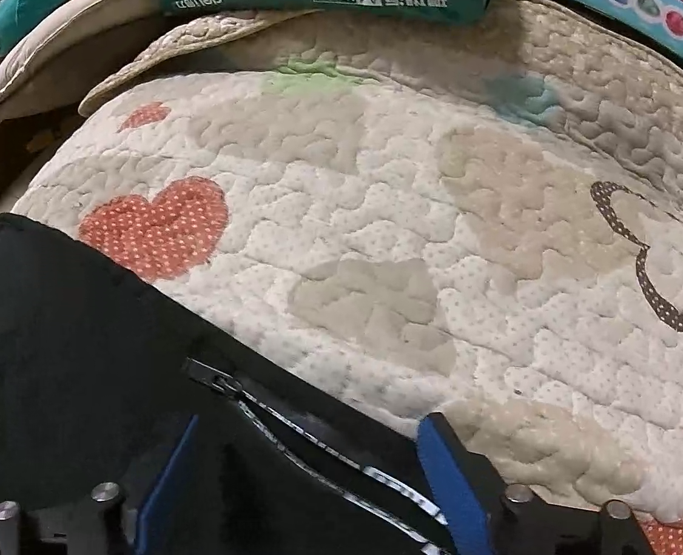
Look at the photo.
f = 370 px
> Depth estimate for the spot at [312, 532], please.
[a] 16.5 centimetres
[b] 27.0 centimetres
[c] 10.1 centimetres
c
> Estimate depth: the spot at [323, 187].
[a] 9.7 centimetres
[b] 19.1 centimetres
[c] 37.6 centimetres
b
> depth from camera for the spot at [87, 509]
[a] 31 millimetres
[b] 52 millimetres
b
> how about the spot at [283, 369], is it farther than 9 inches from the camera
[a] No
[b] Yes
a
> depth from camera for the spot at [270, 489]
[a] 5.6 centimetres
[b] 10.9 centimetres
b
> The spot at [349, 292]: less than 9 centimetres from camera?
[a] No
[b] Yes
a
